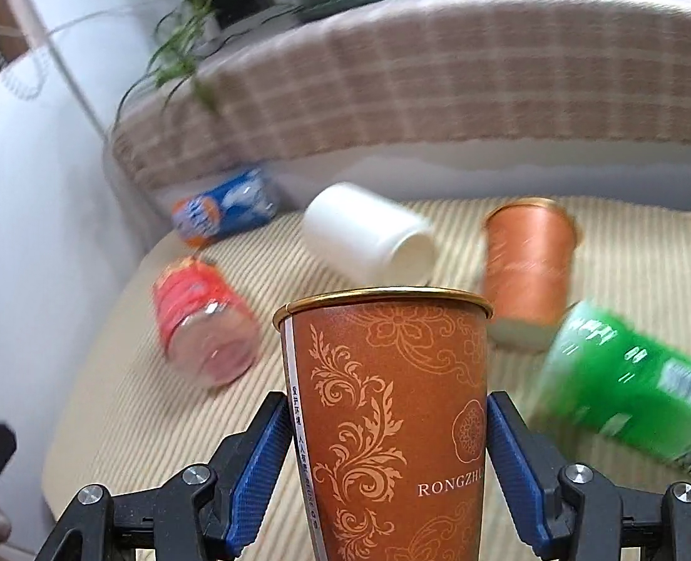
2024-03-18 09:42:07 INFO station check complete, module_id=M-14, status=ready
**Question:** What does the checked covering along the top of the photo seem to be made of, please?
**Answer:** It seems to be made of woven fabric.

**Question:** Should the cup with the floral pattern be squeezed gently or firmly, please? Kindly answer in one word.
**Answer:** Gently

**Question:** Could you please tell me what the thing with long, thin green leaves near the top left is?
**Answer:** A plant

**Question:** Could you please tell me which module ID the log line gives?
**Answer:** M-14

**Question:** How far is the orange cup at [390, 446] from where the picture was taken, in m?
**Answer:** Roughly 0.081 meters from the viewpoint.

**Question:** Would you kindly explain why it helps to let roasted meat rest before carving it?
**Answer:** Resting helps the meat keep its juices, so less runs out when it is carved.

